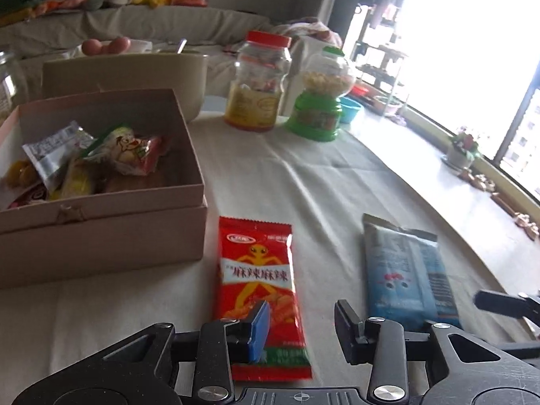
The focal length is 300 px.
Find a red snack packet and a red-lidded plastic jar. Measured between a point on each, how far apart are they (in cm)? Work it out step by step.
Red snack packet: pixel (260, 286), depth ~ 20.1 cm
Red-lidded plastic jar: pixel (260, 86), depth ~ 38.8 cm
Difference in the image plane ~ 24.8 cm
Depth difference = 38.8 - 20.1 = 18.7 cm
Total distance = sqrt(difference in the image plane**2 + depth difference**2) = sqrt(24.8**2 + 18.7**2) = 31.1 cm
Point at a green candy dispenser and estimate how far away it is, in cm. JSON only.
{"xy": [319, 106], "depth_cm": 43.5}
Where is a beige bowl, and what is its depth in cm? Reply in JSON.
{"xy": [180, 78], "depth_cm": 32.2}
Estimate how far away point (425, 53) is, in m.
2.612
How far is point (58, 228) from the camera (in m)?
0.139
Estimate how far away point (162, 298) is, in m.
0.183
